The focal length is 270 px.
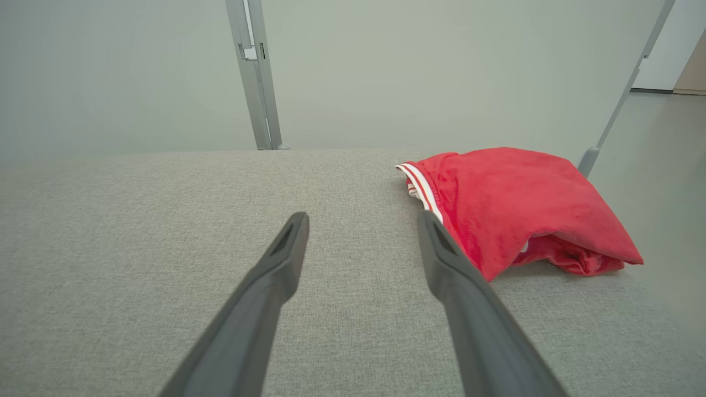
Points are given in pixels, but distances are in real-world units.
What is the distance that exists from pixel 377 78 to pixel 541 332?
0.632 m

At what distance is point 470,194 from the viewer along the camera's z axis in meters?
0.270

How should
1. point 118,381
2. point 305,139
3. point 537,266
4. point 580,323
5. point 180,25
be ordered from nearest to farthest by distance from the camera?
point 118,381 → point 580,323 → point 537,266 → point 180,25 → point 305,139

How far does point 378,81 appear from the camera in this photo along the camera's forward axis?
27.09 inches

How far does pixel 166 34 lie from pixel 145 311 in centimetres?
64.4

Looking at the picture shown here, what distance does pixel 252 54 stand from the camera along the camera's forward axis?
63.4 cm

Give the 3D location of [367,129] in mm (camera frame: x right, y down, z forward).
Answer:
(43, -194, 761)

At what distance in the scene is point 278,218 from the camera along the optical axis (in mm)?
299

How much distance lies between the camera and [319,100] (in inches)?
27.88

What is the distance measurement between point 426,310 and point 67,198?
1.471 ft

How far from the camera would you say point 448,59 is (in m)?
0.663

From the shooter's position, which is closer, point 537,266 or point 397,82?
point 537,266

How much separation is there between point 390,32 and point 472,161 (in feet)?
1.528

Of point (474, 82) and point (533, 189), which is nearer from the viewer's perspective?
point (533, 189)

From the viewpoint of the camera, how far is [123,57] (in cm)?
60.7

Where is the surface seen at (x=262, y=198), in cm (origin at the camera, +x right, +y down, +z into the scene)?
(-10.9, 0.0, 33.0)

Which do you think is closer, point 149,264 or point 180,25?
point 149,264

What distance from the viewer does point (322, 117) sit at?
0.735 metres

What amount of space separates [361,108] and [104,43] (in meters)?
0.613

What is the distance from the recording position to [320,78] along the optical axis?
0.678 metres

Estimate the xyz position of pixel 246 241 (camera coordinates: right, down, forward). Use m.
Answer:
(-0.106, 0.043, 0.273)

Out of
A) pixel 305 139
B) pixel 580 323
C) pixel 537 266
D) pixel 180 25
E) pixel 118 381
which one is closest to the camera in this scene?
pixel 118 381

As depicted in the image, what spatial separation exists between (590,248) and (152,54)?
0.857m
